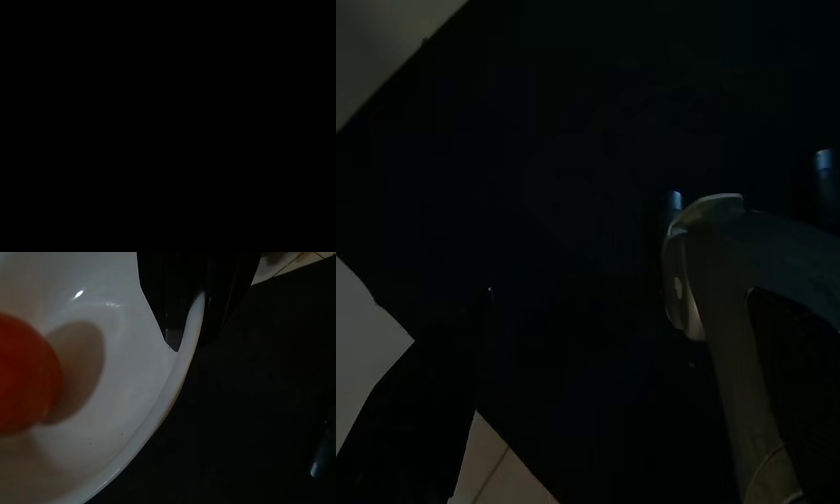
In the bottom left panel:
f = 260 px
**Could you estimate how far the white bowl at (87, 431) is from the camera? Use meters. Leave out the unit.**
0.129

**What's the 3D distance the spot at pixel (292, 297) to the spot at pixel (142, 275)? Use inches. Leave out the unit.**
21.7

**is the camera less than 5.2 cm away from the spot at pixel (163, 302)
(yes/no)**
no

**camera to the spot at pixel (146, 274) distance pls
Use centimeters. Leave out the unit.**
6.9

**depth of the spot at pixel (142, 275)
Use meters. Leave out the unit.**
0.070

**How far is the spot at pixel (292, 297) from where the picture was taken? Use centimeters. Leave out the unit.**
53.7

